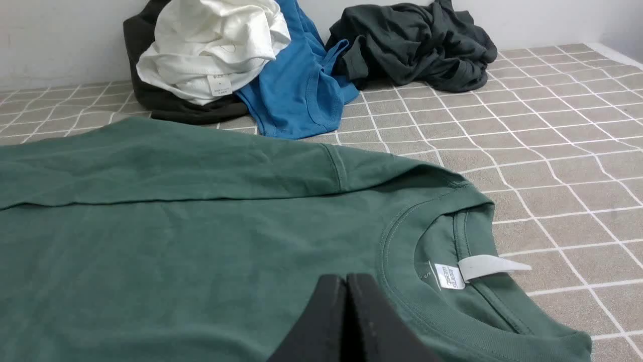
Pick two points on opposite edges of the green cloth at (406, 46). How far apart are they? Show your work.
True size ≈ 25.6 cm
Endpoints: (326, 46), (495, 46)
Apparent size = 495 - 326 = 169 px
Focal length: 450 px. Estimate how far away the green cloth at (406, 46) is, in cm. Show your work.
Depth = focal length · true size / apparent size = 450 · 25.6 / 169 = 68.2 cm
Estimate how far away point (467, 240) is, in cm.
36.1
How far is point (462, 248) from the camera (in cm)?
35.4
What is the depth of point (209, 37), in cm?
58.3
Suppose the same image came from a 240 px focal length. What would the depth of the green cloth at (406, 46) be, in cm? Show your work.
Depth = focal length · true size / apparent size = 240 · 25.6 / 169 = 36.4 cm
